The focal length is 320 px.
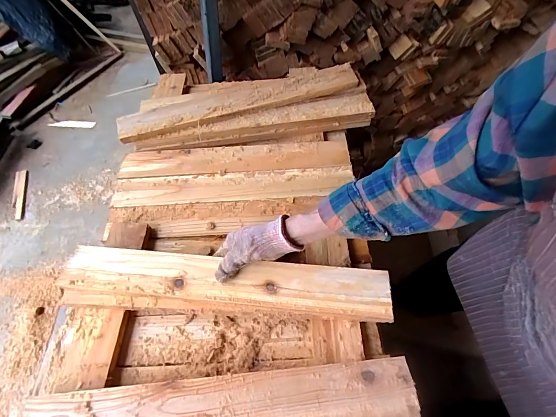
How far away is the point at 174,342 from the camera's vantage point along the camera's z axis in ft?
1.656

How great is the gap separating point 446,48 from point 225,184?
3.309ft

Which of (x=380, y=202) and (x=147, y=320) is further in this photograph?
(x=147, y=320)

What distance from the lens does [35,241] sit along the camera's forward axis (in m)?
2.257

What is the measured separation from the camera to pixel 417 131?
155.0 cm

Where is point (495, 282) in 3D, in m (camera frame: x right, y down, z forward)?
(0.377, 0.129, 0.564)

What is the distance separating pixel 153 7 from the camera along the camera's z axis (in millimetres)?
985

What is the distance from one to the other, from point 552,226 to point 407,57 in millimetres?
1124

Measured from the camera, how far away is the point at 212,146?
0.758m

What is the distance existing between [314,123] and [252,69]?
55.8 cm

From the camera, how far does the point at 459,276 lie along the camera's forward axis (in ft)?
2.106

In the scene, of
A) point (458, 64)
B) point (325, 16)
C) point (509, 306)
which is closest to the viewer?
point (509, 306)

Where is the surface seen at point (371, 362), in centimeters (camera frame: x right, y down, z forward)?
(12.5, 20.6, 43.4)

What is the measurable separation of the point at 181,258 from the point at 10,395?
1894 mm

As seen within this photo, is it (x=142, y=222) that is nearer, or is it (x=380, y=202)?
(x=380, y=202)

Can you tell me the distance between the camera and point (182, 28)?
1.028 meters

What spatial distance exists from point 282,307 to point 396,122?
1.286m

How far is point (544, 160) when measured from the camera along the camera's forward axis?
0.245 m

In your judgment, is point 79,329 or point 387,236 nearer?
point 387,236

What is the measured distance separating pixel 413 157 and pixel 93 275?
49.6cm

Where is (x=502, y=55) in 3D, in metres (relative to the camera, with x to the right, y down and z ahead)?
(0.847, -0.577, 1.225)

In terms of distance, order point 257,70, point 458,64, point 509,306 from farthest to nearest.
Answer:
point 458,64 → point 257,70 → point 509,306

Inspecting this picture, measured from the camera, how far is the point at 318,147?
2.353 feet
